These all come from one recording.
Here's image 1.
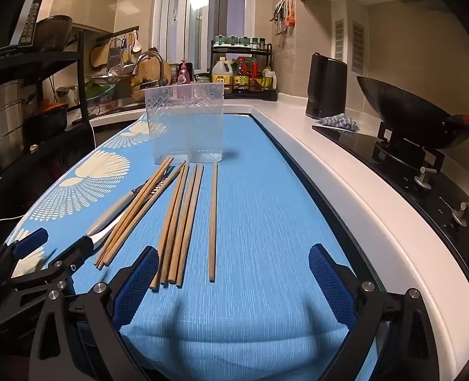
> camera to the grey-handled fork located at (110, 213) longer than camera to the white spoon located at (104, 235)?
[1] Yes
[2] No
1
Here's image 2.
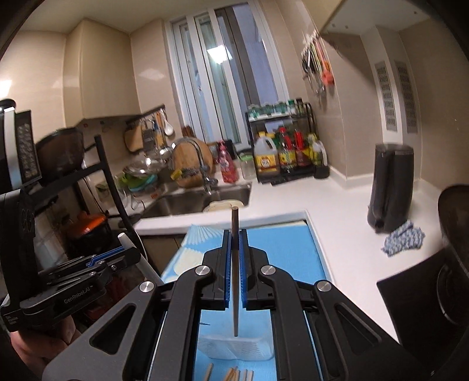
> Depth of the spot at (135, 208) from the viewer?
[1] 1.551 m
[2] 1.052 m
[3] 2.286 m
2
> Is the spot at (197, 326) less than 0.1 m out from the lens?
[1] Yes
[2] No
1
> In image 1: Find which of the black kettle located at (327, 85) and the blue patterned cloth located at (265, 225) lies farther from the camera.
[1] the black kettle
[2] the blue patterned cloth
1
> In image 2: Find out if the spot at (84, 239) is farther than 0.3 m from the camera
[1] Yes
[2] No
1
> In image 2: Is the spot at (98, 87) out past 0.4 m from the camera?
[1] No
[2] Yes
2
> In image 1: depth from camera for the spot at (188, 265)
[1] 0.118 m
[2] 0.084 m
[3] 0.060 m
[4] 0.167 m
4
